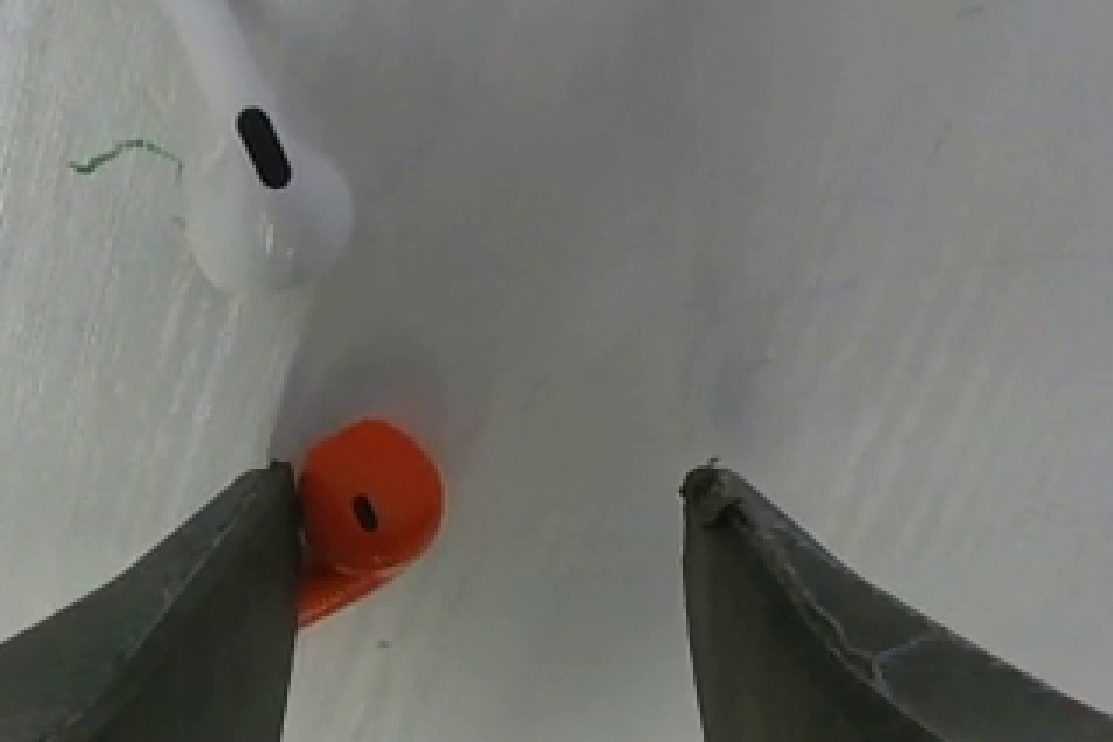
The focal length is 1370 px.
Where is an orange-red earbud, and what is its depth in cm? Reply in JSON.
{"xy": [372, 491], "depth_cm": 15.0}
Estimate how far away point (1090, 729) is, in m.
0.08
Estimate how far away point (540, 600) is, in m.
0.16
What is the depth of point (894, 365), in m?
0.16
